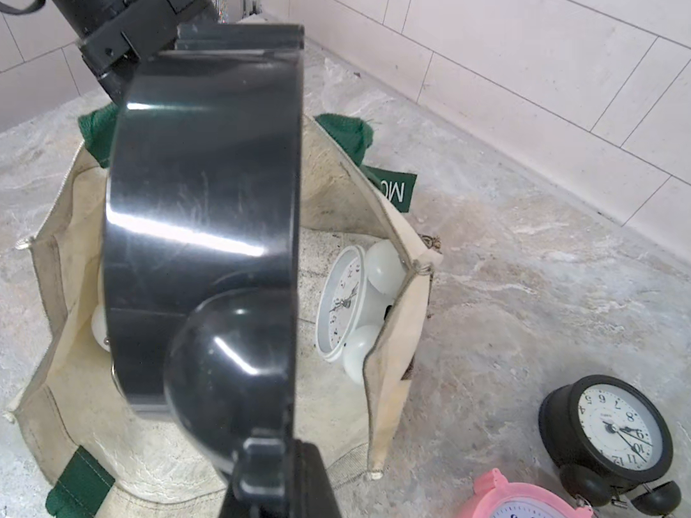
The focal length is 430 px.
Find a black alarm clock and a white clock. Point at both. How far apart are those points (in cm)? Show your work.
Black alarm clock: pixel (603, 430), depth: about 36.3 cm
White clock: pixel (365, 279), depth: about 34.9 cm
Gap across the image: about 23.8 cm
Depth gap = 36.3 - 34.9 = 1.4 cm
Straight-line distance = sqrt(gap across the image^2 + depth gap^2) = sqrt(23.8^2 + 1.4^2) = 23.8 cm
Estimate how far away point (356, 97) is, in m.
0.698
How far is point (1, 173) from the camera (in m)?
0.581
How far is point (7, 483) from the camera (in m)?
0.369
